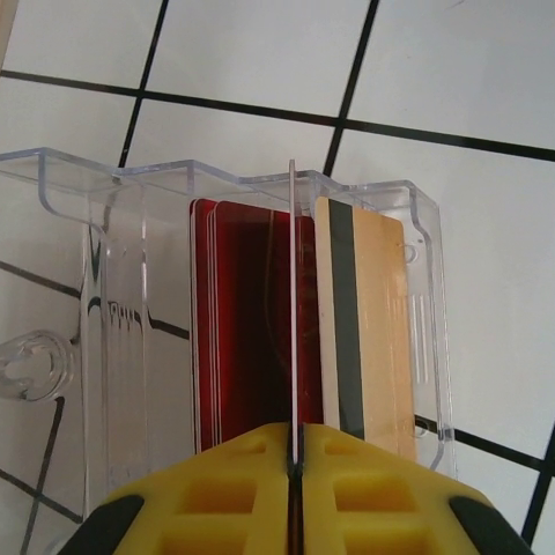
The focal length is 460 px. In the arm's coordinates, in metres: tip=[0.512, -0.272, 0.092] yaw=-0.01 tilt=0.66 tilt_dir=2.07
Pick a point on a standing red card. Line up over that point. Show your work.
Standing red card: at (252, 324)
Going straight down, the gripper lands at: (372, 395)
Offset right in the picture ≈ -0.017 m
Offset up in the picture ≈ 0.025 m
Picture right, in the arm's axes = (cos(yaw), sin(yaw)) = (cos(-0.01), sin(-0.01)) = (1.000, -0.010)
Picture up, in the arm's axes = (-sin(yaw), cos(yaw)) = (0.010, 1.000)
Move = offset right * picture right + offset up * picture up = -0.017 * (1.000, -0.010) + 0.025 * (0.010, 1.000) = (-0.017, 0.025) m
Target = tip + move = (0.512, -0.272) + (-0.017, 0.025) = (0.495, -0.247) m
Length of the move = sqrt((-0.017)^2 + 0.025^2) = 0.030 m
Lined up to begin with (within 0.02 m)? 0.030 >= 0.02, so no
